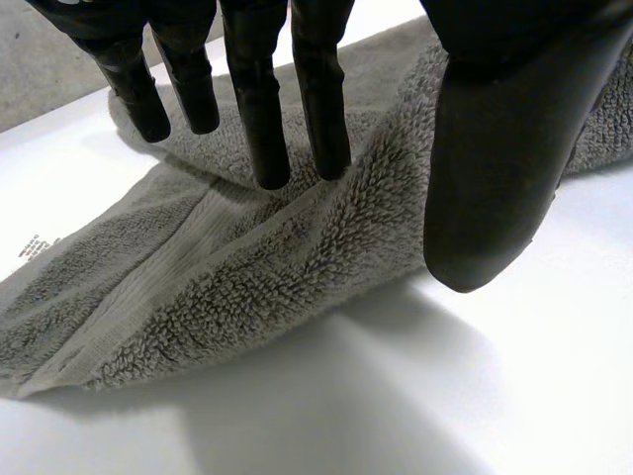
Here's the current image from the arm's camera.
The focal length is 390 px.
Guess how far the spot at (42,47) is from the lens.
0.554 m.
Estimate how far from the lens the spot at (71,77) is.
0.586 m.
Estimate depth: the spot at (27,99).
0.568 m.
What's the 3D distance the spot at (80,57) to the spot at (42,47)?
0.047 m.
Please compute the straight-line distance between the spot at (74,101) and the spot at (51,55).
0.065 m.
